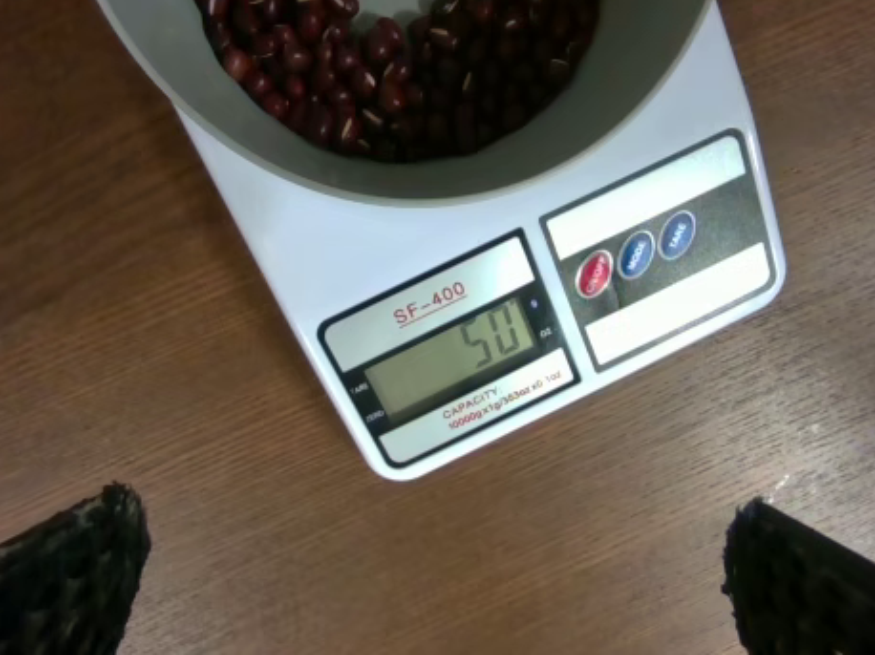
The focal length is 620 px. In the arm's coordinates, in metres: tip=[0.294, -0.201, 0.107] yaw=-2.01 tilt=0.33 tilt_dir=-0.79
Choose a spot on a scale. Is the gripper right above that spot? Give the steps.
Scale: pixel (474, 310)
Where the gripper would land: (407, 375)
Offset right in the image ~ 0.020 m
Offset up in the image ~ 0.021 m
Image right, in the arm's axes = (cos(yaw), sin(yaw)) = (cos(-2.01), sin(-2.01)) = (-0.425, -0.905)
Image up, in the arm's axes = (-sin(yaw), cos(yaw)) = (0.905, -0.425)
Move = offset right * image right + offset up * image up = 0.020 * (-0.425, -0.905) + 0.021 * (0.905, -0.425) = (0.011, -0.027) m
New position = tip + move = (0.294, -0.201) + (0.011, -0.027) = (0.305, -0.228) m
Distance to move = sqrt(0.011**2 + (-0.027)**2) = 0.029 m
Lined up (within 0.02 m)? 0.029 >= 0.02, so no
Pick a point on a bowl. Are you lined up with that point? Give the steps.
Bowl: pixel (665, 18)
Where the gripper would land: (407, 375)
Offset right in the image ~ 0.055 m
Offset up in the image ~ 0.093 m
Image right, in the arm's axes = (cos(yaw), sin(yaw)) = (cos(-2.01), sin(-2.01)) = (-0.425, -0.905)
Image up, in the arm's axes = (-sin(yaw), cos(yaw)) = (0.905, -0.425)
Move = offset right * image right + offset up * image up = 0.055 * (-0.425, -0.905) + 0.093 * (0.905, -0.425) = (0.061, -0.089) m
New position = tip + move = (0.294, -0.201) + (0.061, -0.089) = (0.355, -0.290) m
Distance to move = sqrt(0.061**2 + (-0.089)**2) = 0.108 m
Lined up (within 0.02 m)? 0.108 >= 0.02, so no
